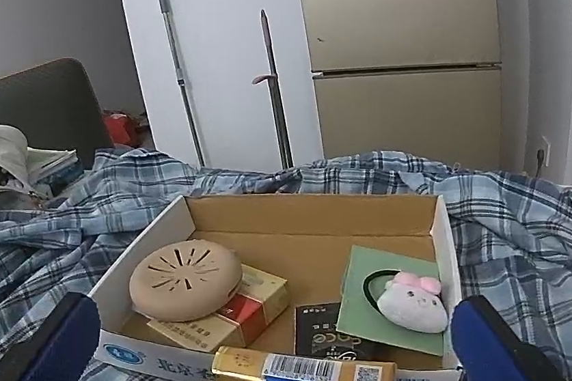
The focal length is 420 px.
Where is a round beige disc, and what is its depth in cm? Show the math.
Pixel: (188, 279)
Edges: (130, 294), (241, 268)
Span in the image = sqrt((241 - 130)^2 + (294 - 268)^2) = 114 px
Physical span: about 7.8 cm
Distance = focal length * physical span / span in the image = 420 * 7.8 / 114 = 28.7 cm
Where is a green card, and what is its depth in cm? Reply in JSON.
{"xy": [359, 319], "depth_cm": 24.3}
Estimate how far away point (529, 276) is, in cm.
26.3
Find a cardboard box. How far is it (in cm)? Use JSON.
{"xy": [301, 239], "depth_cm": 37.3}
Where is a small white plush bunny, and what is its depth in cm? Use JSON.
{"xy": [411, 304], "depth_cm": 22.6}
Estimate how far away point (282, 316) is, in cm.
28.7
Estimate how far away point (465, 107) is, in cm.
104.1
